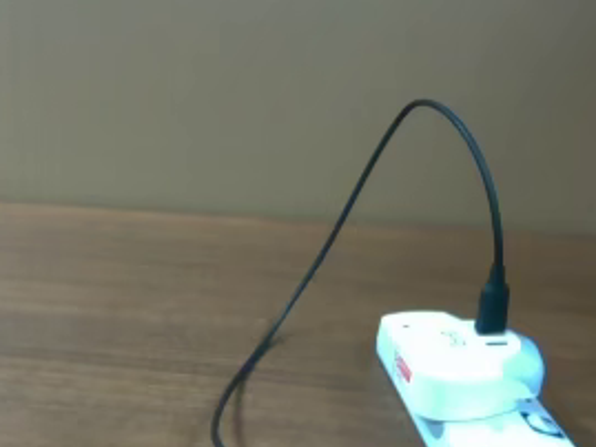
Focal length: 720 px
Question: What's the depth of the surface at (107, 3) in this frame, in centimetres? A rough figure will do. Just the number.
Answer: 57

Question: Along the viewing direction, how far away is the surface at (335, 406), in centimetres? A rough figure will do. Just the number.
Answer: 41

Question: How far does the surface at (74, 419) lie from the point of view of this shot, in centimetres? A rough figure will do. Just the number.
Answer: 38

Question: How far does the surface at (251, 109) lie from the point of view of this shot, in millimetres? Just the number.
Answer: 608

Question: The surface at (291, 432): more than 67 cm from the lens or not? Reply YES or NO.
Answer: NO

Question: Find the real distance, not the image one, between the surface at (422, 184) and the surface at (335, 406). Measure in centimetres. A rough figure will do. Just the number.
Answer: 28

